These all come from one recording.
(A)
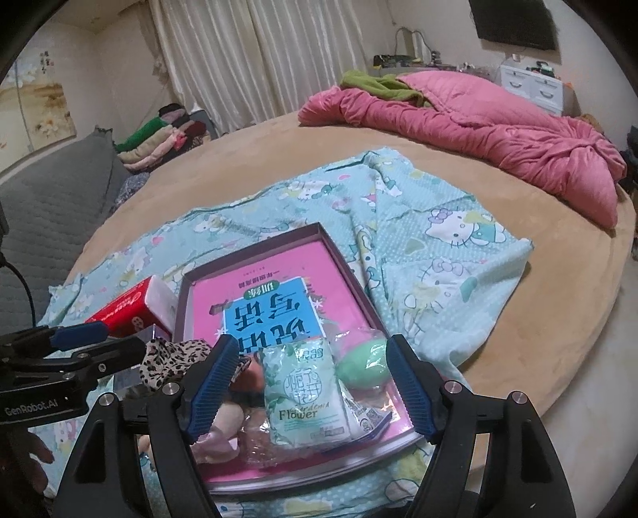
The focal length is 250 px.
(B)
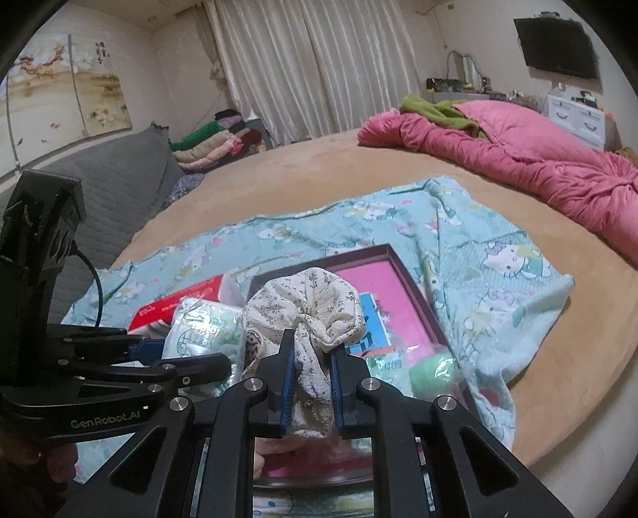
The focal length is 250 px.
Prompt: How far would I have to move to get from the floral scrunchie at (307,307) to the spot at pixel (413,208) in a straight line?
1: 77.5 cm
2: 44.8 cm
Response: 2

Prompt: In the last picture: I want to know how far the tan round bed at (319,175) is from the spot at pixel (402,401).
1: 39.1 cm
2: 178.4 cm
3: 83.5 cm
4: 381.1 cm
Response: 3

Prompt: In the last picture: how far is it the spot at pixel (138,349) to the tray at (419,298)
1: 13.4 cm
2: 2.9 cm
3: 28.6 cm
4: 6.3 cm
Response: 3

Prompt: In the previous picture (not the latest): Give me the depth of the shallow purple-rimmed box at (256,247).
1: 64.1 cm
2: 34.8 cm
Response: 2

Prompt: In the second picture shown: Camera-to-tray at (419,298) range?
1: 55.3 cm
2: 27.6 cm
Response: 2

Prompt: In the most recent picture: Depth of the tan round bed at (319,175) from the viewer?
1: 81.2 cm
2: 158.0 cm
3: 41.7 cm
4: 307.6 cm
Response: 1

